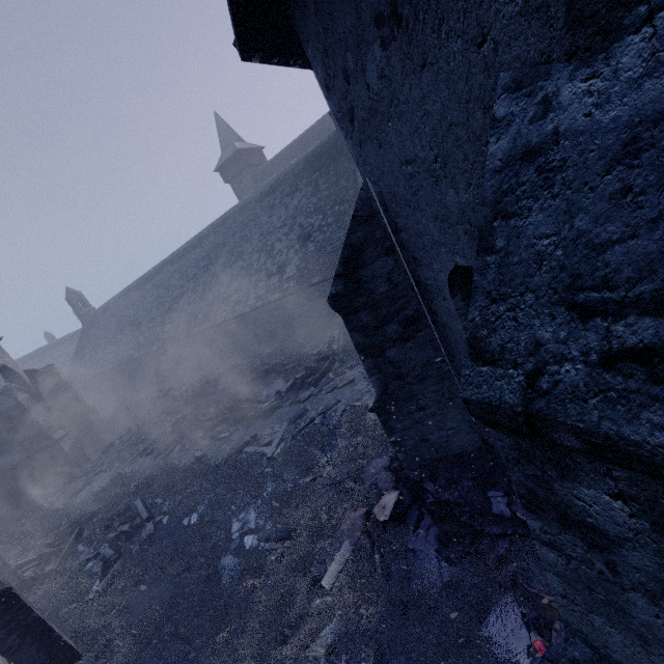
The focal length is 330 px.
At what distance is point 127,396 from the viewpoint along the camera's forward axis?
30.7 metres

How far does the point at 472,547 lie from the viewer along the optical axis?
15.0 feet

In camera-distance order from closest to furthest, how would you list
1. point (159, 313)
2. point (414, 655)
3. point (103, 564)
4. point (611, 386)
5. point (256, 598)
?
point (611, 386)
point (414, 655)
point (256, 598)
point (103, 564)
point (159, 313)

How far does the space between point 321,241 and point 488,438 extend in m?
13.2

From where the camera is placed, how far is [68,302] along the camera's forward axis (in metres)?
41.6

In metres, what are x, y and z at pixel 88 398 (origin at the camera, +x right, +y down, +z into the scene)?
(-28.60, 7.87, 39.03)

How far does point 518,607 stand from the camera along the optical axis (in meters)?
3.84

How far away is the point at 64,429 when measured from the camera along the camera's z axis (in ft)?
57.2

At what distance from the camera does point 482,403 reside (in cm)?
135

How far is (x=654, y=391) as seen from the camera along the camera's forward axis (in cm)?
91

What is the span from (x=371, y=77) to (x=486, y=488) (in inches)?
213

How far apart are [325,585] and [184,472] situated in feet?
24.4

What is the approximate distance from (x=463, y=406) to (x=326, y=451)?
170 inches

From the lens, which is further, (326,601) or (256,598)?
(256,598)

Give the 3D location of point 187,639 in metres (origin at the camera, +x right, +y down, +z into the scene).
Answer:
(-2.47, 5.26, 5.67)

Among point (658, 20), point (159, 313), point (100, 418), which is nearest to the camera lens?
point (658, 20)

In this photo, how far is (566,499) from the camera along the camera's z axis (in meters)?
1.38

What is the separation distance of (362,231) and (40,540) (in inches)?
603

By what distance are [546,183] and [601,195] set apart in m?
0.23

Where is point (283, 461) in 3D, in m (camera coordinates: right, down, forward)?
(-1.22, 3.26, 8.38)

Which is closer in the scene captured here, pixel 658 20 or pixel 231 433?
pixel 658 20

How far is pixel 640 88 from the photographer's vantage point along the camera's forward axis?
1098 mm
